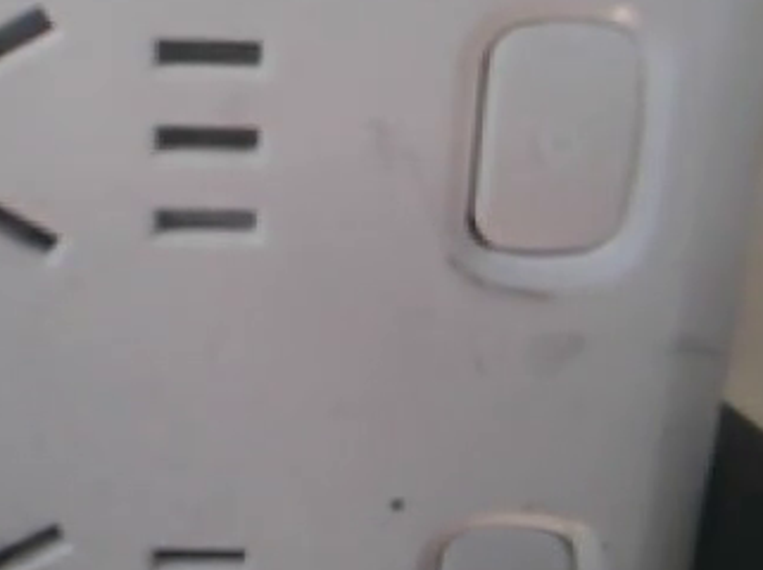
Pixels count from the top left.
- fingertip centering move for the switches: right by 2 cm and up by 4 cm
